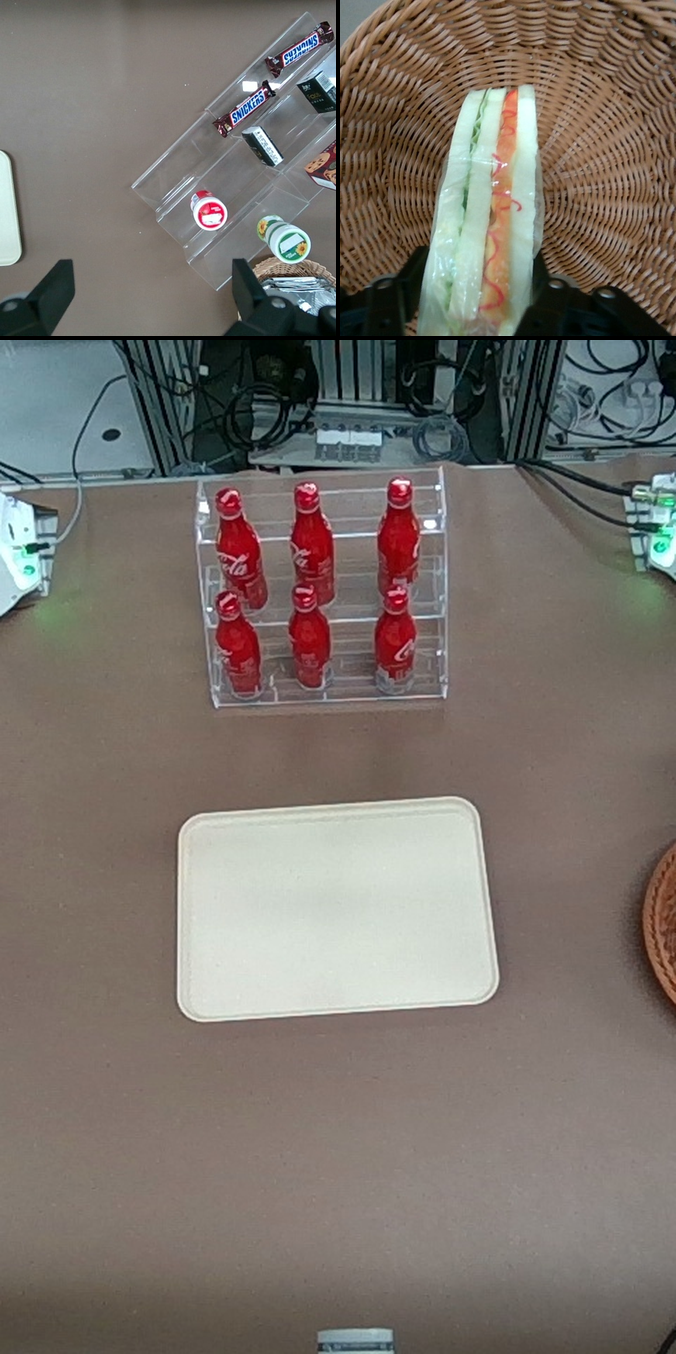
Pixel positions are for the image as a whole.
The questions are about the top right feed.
Report the depth value at the basket at (624, 140). (in mm) Answer in JSON.
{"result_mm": 207}

How far off is the sandwich at (487, 231) from whoever took this picture? (in mm) Answer in JSON.
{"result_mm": 127}

Depth of pixel (483, 255) from the viewer? (in mm) Answer in JSON.
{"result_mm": 121}

What's the camera depth reading for pixel (479, 173)? (in mm) Answer in JSON.
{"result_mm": 143}

Estimate the depth separation of pixel (437, 91) relative to pixel (441, 227). (in mm) Answer in JSON.
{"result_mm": 77}

Depth comparison between pixel (534, 175) and pixel (447, 147): which is farther? Answer in JSON.
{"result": "pixel (447, 147)"}

Find the depth of pixel (453, 127). (in mm) Answer in JSON.
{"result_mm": 208}

Please give distance of the sandwich at (487, 231) from the basket at (624, 140). (in mm) Answer in JSON.
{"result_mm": 136}

